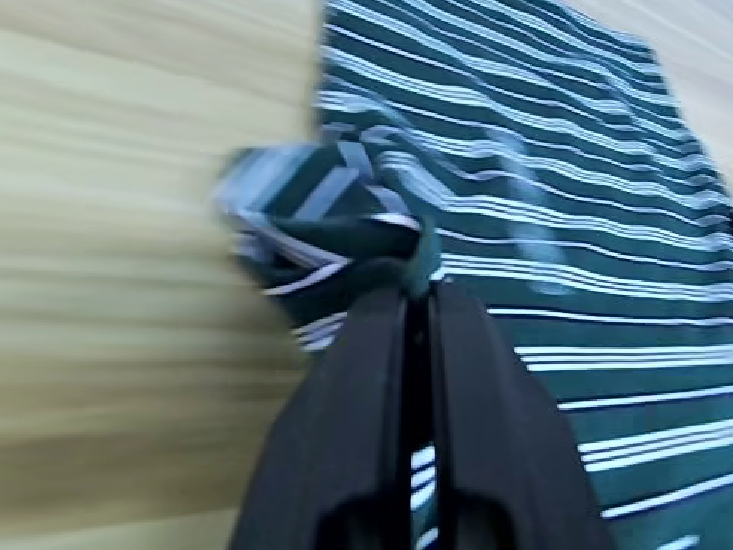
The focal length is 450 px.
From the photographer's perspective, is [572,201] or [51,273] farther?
[572,201]

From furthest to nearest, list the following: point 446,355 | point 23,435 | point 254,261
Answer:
point 254,261
point 23,435
point 446,355

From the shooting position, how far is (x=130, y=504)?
0.359ft

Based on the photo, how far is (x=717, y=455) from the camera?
19.3 centimetres

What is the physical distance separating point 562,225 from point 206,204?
6.20 inches

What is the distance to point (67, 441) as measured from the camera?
0.11 meters

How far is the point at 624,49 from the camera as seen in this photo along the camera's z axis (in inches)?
13.25

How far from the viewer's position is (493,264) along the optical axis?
181mm

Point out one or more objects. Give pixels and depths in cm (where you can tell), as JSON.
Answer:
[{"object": "bunched sleeve", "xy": [318, 197], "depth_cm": 15.7}, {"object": "table", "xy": [45, 191]}]

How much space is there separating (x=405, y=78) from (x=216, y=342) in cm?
15.0

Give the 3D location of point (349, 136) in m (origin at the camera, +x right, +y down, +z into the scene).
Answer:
(-0.007, -0.055, 0.180)

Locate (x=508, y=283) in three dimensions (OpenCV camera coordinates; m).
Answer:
(0.058, 0.004, 0.181)

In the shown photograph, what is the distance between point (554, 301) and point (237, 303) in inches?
5.14

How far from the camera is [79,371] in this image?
0.383 feet

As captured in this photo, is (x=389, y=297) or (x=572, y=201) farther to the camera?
(x=572, y=201)

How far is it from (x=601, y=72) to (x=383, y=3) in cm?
16.7

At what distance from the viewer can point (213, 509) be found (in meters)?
0.12

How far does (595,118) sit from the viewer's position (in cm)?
27.1
